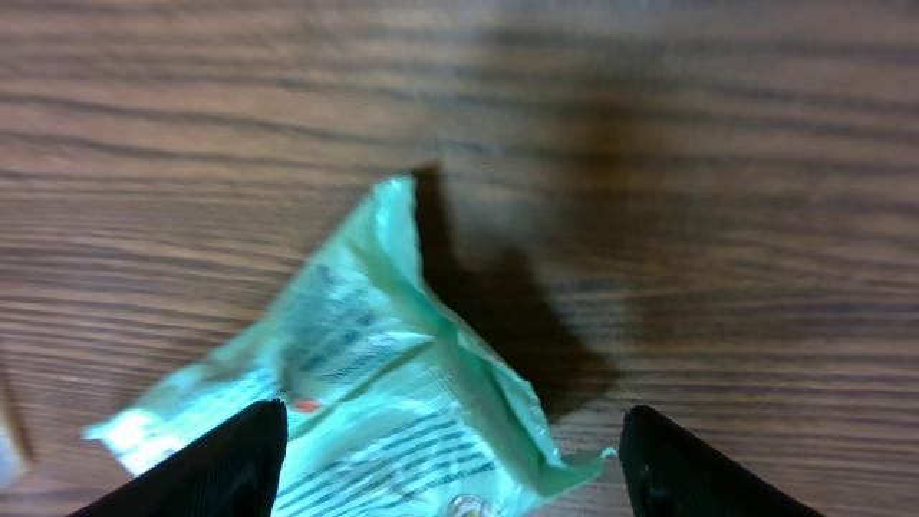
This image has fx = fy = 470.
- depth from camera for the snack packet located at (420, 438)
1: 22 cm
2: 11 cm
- 2
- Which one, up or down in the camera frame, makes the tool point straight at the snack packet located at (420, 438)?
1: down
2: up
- 1
